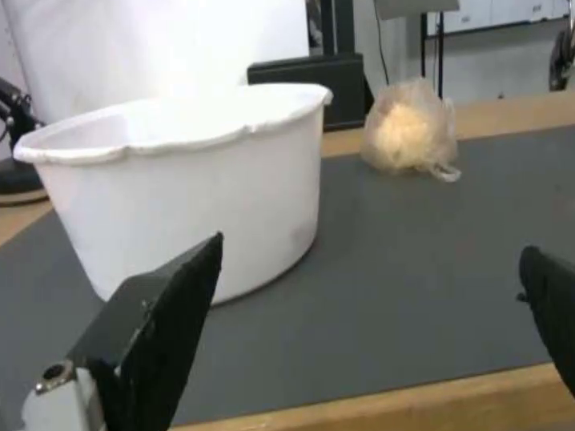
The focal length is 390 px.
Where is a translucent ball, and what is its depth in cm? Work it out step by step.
Position in the image: (408, 132)
Edges: (366, 118), (457, 134)
Size in pixels = √((457 - 366)² + (134 - 118)²) = 92 px
Actual size ≈ 10.8 cm
Depth = focal length · actual size / size in pixels = 390 · 10.8 / 92 = 45.8 cm
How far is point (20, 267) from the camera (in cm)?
34.6
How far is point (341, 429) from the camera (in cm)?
19.6
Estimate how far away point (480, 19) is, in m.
2.732
